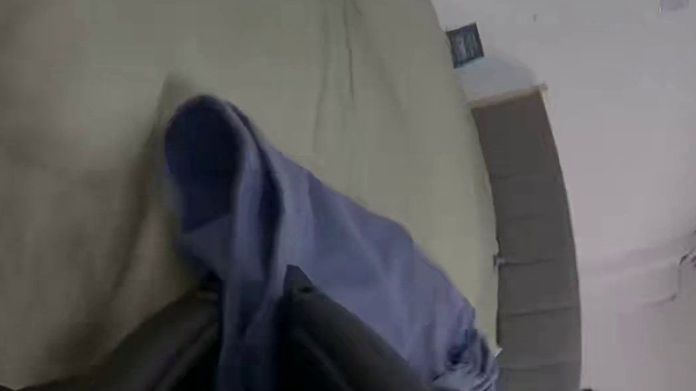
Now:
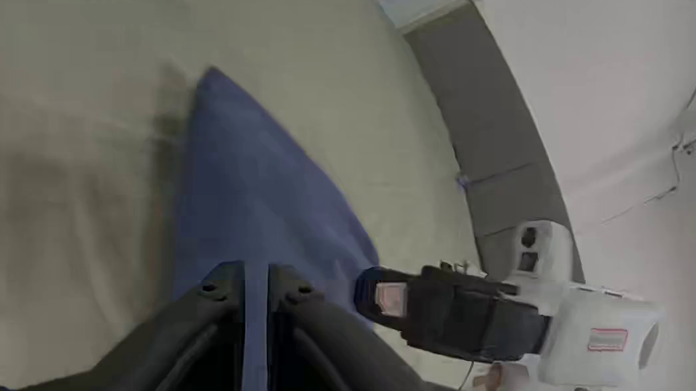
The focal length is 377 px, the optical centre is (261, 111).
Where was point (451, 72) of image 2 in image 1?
[507, 156]
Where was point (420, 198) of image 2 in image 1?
[472, 275]
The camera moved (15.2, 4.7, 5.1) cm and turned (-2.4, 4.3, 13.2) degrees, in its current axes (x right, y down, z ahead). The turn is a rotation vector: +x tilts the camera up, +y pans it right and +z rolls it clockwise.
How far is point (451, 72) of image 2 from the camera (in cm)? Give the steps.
In image 1: (507, 156)
Lens distortion: too large to triangulate
Depth ≈ 114.7 cm
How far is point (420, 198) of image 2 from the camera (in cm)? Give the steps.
In image 1: (472, 275)
Lens distortion: too large to triangulate
Depth ≈ 63.9 cm
